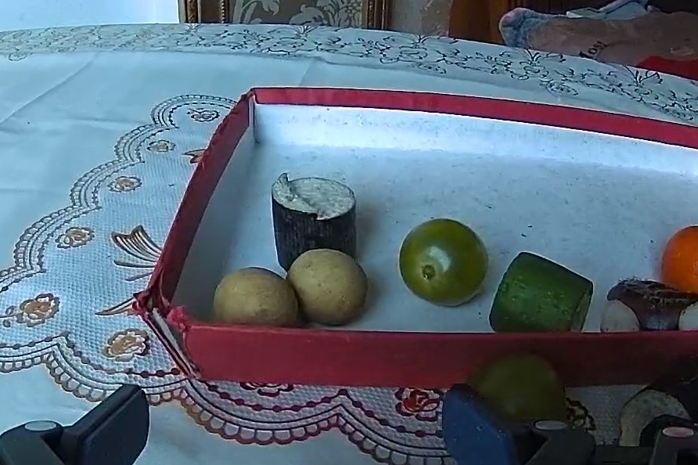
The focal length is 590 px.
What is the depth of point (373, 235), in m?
0.27
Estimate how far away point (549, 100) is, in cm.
44.0
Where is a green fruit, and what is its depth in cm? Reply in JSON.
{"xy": [444, 260], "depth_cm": 21.1}
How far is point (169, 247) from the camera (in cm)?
20.1
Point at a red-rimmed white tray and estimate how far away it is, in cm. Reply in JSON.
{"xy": [587, 189], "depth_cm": 30.3}
